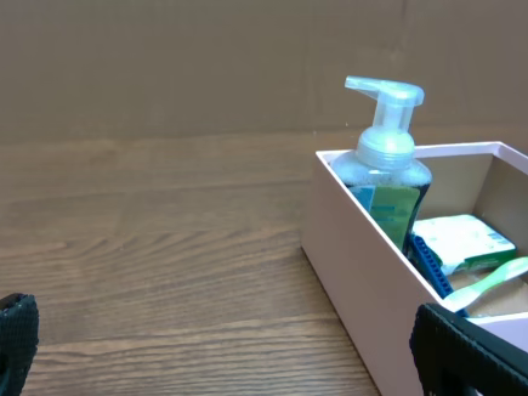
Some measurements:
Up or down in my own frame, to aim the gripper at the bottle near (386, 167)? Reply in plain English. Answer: For pointing at the bottle near (386, 167), the required vertical shift in gripper coordinates is down.
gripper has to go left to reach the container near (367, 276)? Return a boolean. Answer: False
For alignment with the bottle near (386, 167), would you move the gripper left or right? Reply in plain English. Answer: From the hand's current position, the bottle near (386, 167) is to the right.
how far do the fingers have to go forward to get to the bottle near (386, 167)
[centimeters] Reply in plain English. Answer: Counting only the direction the gripper points, the bottle near (386, 167) is ahead of the jaw tips by 20.5 cm.
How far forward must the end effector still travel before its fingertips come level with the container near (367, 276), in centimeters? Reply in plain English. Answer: The gripper's remaining advance to be level with the container near (367, 276) is 13.6 cm.
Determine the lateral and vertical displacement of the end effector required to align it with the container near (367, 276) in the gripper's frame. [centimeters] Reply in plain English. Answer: To line the gripper up with the container near (367, 276) in its own frame, it should move 9.6 cm to the right and 10.2 cm down.
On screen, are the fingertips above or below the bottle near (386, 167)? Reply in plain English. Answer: The fingertips appear below the bottle near (386, 167) in the picture.
